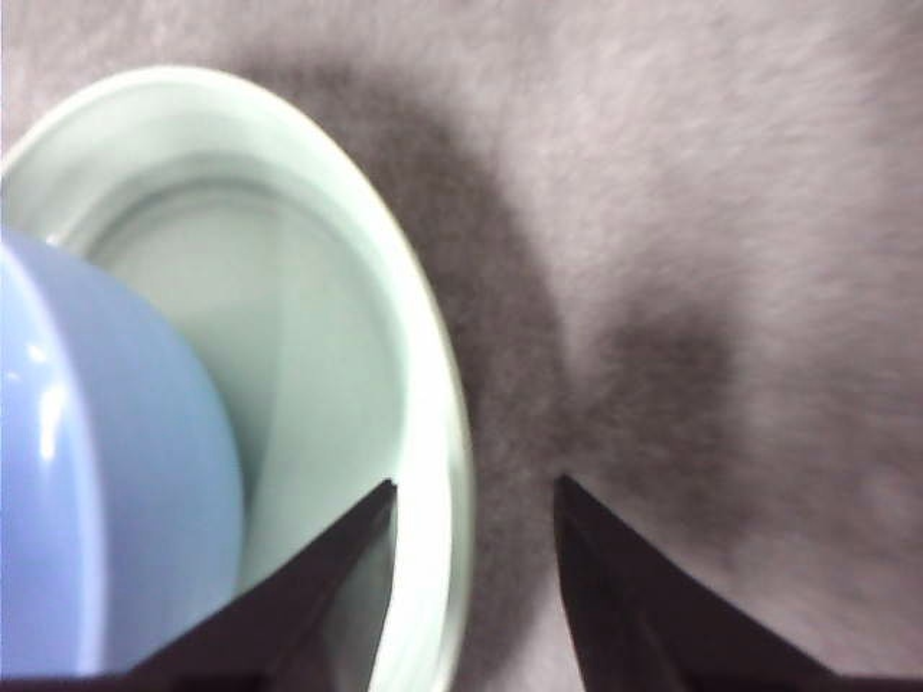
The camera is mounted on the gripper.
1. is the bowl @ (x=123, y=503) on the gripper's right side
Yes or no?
No
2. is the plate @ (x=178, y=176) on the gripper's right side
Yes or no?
No
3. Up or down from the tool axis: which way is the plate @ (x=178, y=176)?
Move the gripper up.
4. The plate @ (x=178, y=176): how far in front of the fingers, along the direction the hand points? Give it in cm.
Something like 6.8 cm.
